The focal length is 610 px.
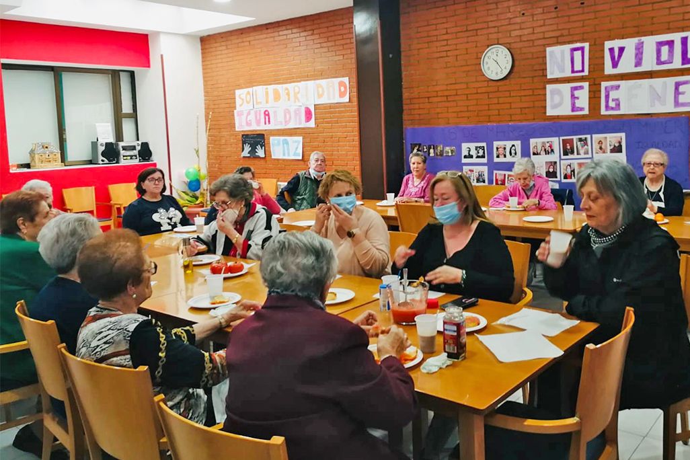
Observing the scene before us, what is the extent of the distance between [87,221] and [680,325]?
2.39 meters

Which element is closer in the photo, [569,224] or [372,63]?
[569,224]

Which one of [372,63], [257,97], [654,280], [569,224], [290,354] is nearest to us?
[290,354]

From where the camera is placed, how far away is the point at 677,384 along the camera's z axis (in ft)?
7.53

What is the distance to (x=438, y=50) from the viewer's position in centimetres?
745

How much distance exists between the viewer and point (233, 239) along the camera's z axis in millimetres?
3902

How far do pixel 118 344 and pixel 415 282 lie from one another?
1.27 meters

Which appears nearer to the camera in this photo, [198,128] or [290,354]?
[290,354]

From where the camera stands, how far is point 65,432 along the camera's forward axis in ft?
8.17

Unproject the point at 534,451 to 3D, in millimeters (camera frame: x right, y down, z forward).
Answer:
(627, 734, 2020)

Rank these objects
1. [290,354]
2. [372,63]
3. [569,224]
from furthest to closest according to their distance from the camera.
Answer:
1. [372,63]
2. [569,224]
3. [290,354]

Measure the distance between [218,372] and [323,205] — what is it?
63.2 inches

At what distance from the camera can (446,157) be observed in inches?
302

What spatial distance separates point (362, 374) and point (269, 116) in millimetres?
8094

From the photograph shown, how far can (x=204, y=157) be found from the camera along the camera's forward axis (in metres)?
10.2

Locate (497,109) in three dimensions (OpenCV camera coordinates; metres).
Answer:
(1.79, -1.41, 7.14)

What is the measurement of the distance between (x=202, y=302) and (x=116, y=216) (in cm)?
623

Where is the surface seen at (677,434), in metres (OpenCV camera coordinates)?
(1.36, 0.84, 2.49)

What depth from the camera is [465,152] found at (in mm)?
7512

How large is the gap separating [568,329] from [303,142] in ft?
22.8

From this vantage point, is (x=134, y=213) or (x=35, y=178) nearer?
(x=134, y=213)

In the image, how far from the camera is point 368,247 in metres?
3.38

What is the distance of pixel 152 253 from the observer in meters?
4.38
